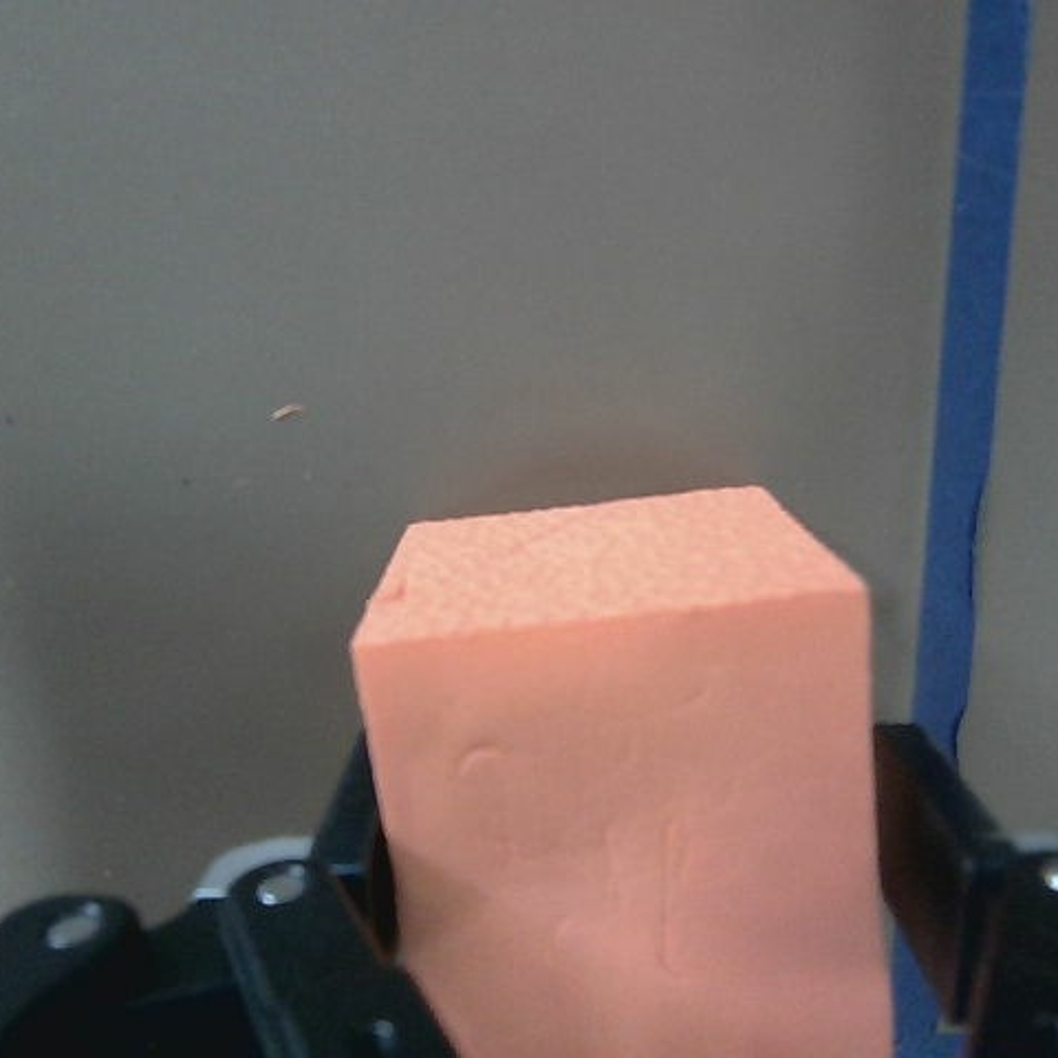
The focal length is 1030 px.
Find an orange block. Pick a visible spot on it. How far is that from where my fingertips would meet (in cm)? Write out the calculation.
Where the fingertips would meet: at (641, 776), depth ≈ 15.9 cm
Orange block: at (616, 695), depth ≈ 11.4 cm
Ahead = object depth - fingertip depth = 11.4 - 15.9 = -4.5 cm
Right of the fingertips ≈ -0.6 cm
Down from the fingertips ≈ -2.0 cm
Straight-line distance = √(ahead² + right² + down²) = √((-4.5)² + (-0.6)² + (-2.0)²) = 5.0 cm
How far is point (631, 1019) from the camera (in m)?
0.122
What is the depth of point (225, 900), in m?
0.104
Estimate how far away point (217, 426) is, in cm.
17.0
